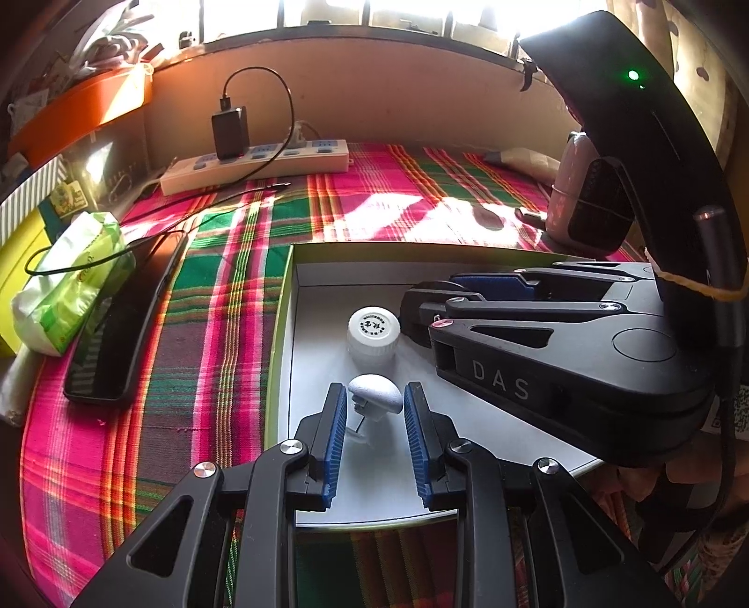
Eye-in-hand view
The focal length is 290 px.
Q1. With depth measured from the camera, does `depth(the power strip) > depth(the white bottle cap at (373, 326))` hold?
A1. yes

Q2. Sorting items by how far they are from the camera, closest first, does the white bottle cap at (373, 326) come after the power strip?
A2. no

